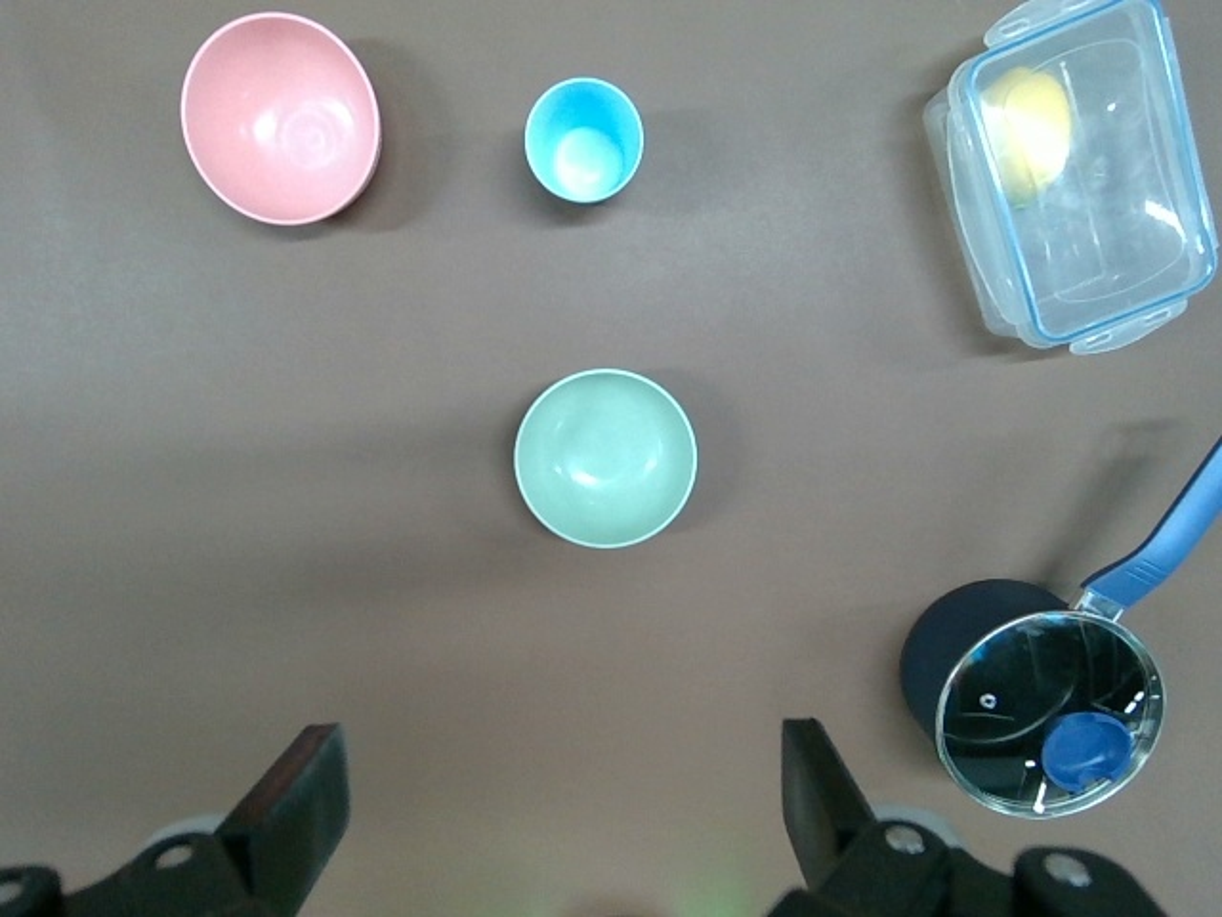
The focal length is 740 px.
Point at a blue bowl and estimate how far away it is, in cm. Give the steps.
Position in the image: (583, 125)
Edge pixels: (584, 79), (584, 201)
Apparent size = 201 − 79 = 122 px
Real size ≈ 8.9 cm
Depth = focal length × real size / apparent size = 740 × 8.9 / 122 = 54.0 cm
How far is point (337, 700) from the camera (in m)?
0.642
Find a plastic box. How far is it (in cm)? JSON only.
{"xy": [1058, 128], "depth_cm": 51.0}
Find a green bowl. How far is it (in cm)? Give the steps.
Position in the image: (604, 453)
Edge pixels: (514, 458), (695, 458)
Apparent size = 695 − 514 = 181 px
Real size ≈ 13.8 cm
Depth = focal length × real size / apparent size = 740 × 13.8 / 181 = 56.4 cm
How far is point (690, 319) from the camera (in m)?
0.581
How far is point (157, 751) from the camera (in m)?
0.652
